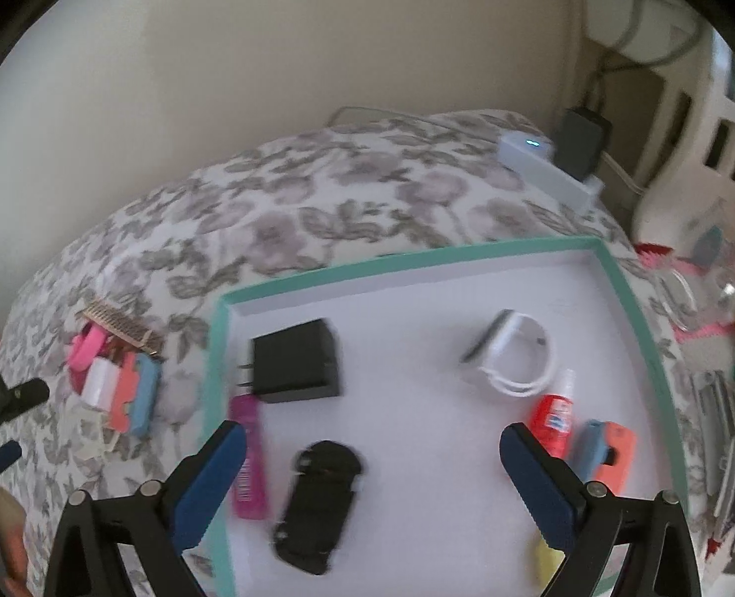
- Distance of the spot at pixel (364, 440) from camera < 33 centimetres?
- Yes
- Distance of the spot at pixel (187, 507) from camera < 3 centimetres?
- No
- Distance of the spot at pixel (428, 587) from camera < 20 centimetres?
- Yes
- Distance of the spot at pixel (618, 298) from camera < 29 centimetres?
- Yes
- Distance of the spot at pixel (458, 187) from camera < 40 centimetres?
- Yes
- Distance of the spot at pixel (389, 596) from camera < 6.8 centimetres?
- No
